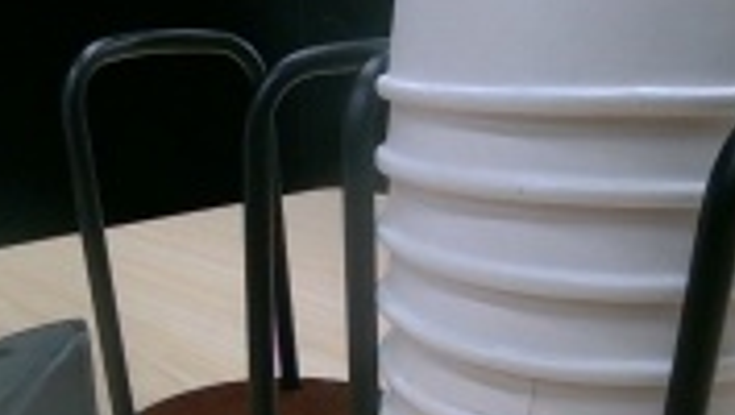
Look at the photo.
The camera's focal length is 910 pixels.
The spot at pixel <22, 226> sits 1282 millimetres from the camera.
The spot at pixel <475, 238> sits 148 millimetres from the camera.
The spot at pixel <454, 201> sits 150 millimetres from the camera.
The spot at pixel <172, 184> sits 1233 millimetres from the camera.
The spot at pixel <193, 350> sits 384 millimetres from the camera.
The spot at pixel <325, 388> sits 310 millimetres from the camera.
